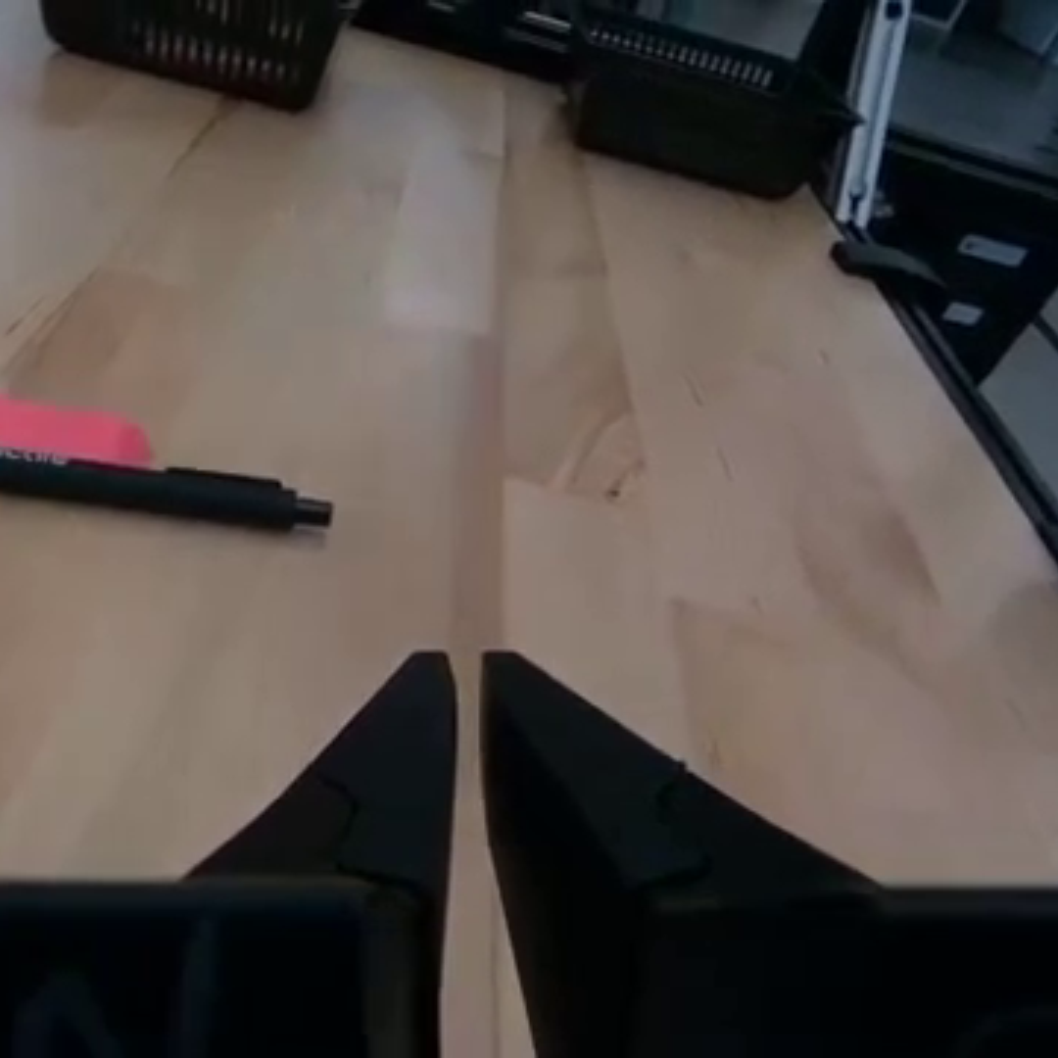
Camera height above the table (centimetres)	16.3
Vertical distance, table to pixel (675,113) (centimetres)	3.0
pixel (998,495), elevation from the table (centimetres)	0.0
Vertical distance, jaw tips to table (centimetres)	8.0
